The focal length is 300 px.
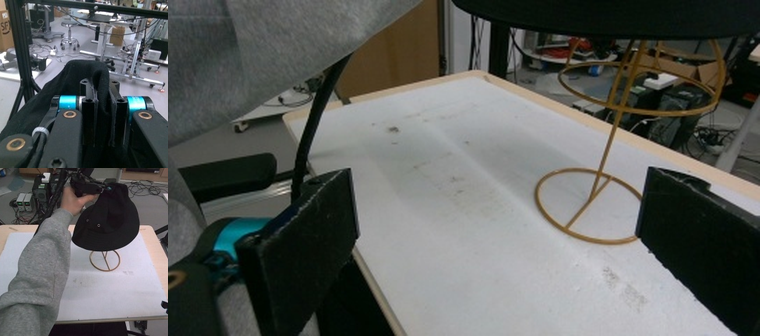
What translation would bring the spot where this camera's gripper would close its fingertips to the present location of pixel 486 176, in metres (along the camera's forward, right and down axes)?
(0.378, 0.029, 0.007)

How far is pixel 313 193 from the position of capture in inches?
2.61

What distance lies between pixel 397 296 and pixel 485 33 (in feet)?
5.706

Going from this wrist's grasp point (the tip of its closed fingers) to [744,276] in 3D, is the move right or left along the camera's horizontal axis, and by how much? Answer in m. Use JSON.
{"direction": "right", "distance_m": 0.048}

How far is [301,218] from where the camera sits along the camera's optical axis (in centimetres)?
6.1

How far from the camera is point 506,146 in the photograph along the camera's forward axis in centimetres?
56.5

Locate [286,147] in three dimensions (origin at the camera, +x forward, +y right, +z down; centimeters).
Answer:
(180.7, -106.3, -11.8)

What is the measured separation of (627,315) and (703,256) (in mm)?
284

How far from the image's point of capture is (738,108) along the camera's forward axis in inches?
89.67

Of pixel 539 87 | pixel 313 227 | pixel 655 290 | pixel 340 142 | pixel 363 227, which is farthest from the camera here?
pixel 539 87

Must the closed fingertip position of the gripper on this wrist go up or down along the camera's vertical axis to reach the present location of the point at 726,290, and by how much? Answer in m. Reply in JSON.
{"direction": "down", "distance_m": 0.020}

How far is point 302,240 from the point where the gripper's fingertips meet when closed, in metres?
0.067

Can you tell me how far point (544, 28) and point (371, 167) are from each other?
0.369 meters

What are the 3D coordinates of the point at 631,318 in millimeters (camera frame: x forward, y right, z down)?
(297, 166, 149)

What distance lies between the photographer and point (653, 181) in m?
0.082

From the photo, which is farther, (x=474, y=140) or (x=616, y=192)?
(x=474, y=140)

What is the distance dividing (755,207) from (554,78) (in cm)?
272.8

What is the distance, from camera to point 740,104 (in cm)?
235.5

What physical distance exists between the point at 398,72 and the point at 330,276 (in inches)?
91.00

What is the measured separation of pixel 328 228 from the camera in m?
0.071

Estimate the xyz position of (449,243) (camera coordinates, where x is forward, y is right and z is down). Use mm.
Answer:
(372, -18, 94)

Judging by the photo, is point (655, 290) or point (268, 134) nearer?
point (655, 290)

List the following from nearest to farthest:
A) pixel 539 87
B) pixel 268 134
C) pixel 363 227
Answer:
pixel 363 227
pixel 268 134
pixel 539 87

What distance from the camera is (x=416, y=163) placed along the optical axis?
20.48 inches

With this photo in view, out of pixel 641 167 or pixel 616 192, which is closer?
pixel 616 192

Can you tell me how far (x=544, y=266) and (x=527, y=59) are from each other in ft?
10.443

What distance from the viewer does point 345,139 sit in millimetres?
586
